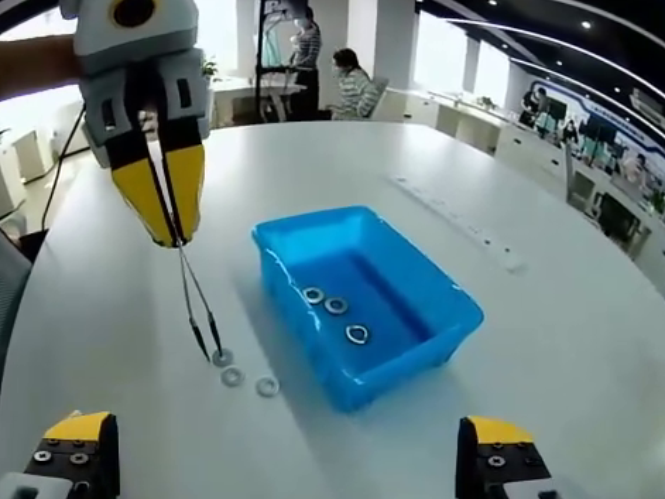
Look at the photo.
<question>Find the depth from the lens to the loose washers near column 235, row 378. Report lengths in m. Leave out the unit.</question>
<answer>0.186</answer>
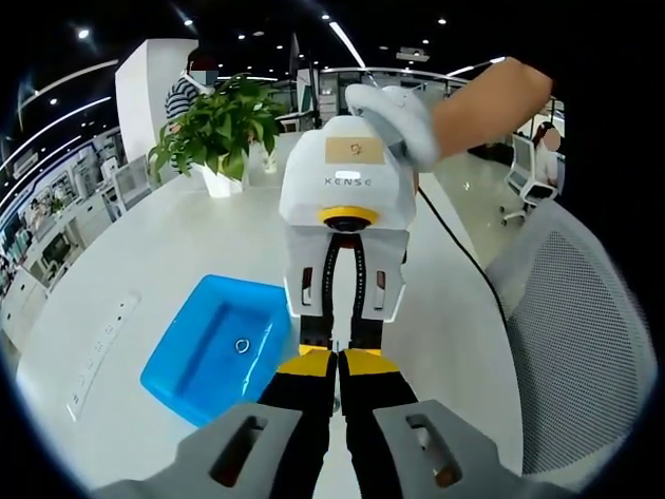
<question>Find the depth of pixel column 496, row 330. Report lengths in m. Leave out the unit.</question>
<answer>0.216</answer>
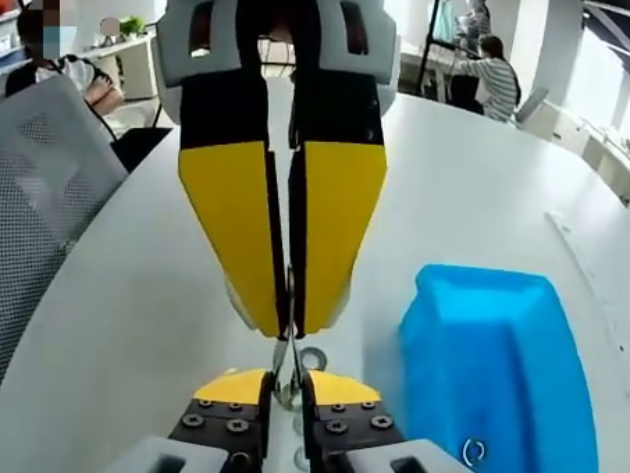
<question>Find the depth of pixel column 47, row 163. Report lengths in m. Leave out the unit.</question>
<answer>0.196</answer>
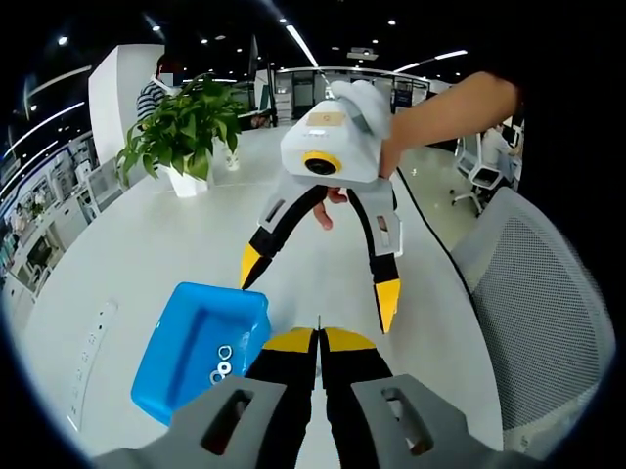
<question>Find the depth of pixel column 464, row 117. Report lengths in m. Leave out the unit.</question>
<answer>0.161</answer>
